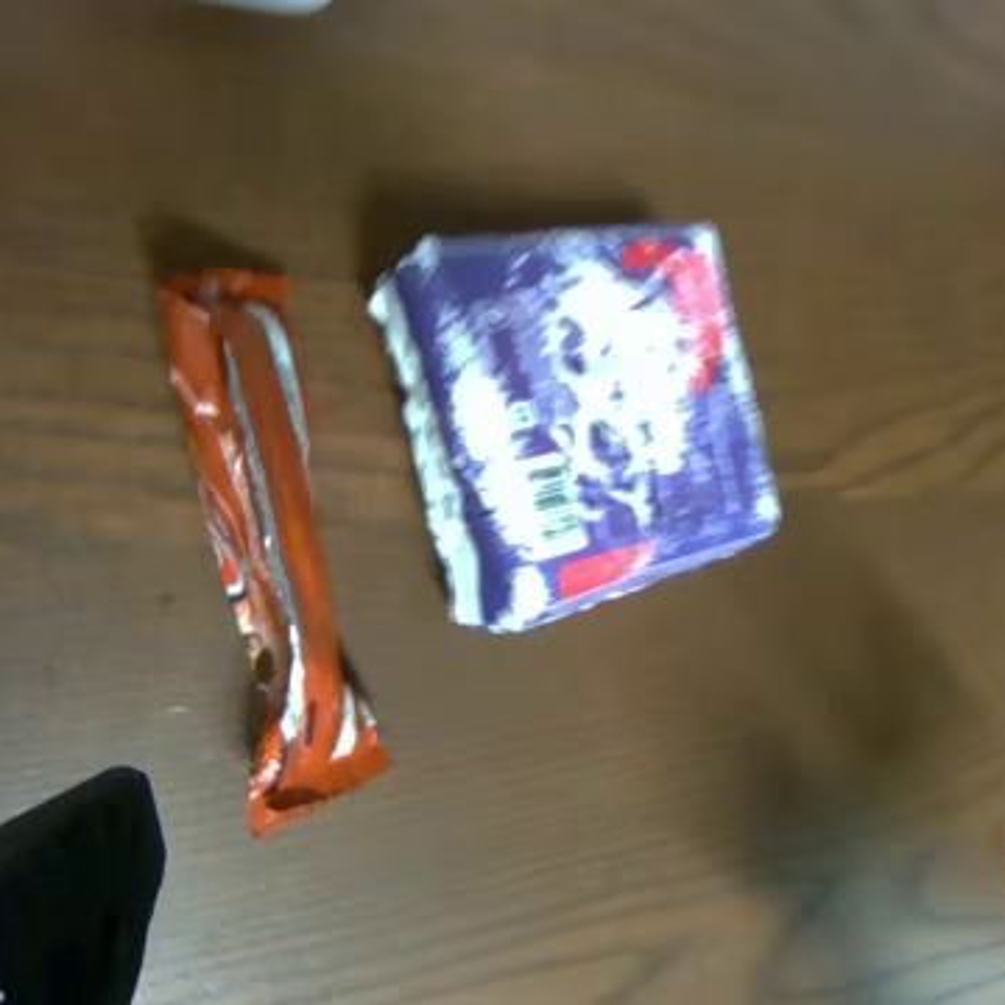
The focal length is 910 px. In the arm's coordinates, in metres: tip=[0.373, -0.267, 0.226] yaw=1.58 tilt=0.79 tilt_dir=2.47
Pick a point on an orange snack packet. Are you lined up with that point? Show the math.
Orange snack packet: at (319, 752)
Spot straight below the gripper: (189, 685)
Offset right in the picture ≈ 0.032 m
Offset up in the picture ≈ -0.018 m
Picture right, in the arm's axes = (cos(yaw), sin(yaw)) = (cos(1.58), sin(1.58)) = (-0.009, 1.000)
Picture up, in the arm's axes = (-sin(yaw), cos(yaw)) = (-1.000, -0.009)
Move = offset right × picture right + offset up × picture up = 0.032 × (-0.009, 1.000) + (-0.018) × (-1.000, -0.009) = (0.018, 0.032) m
Goal = tip + move = (0.373, -0.267) + (0.018, 0.032) = (0.391, -0.235) m
Distance to move = √(0.018² + 0.032²) = 0.037 m
Lined up (within 0.02 m)? 0.037 ≥ 0.02, so no
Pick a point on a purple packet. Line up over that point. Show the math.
Purple packet: at (562, 333)
Spot straight below the gripper: (189, 685)
Offset right in the picture ≈ 0.096 m
Offset up in the picture ≈ 0.116 m
Picture right, in the arm's axes = (cos(yaw), sin(yaw)) = (cos(1.58), sin(1.58)) = (-0.009, 1.000)
Picture up, in the arm's axes = (-sin(yaw), cos(yaw)) = (-1.000, -0.009)
Move = offset right × picture right + offset up × picture up = 0.096 × (-0.009, 1.000) + 0.116 × (-1.000, -0.009) = (-0.117, 0.095) m
Goal = tip + move = (0.373, -0.267) + (-0.117, 0.095) = (0.256, -0.172) m
Distance to move = √((-0.117)² + 0.095²) = 0.151 m
Lined up before moving (within 0.02 m)? 0.151 ≥ 0.02, so no
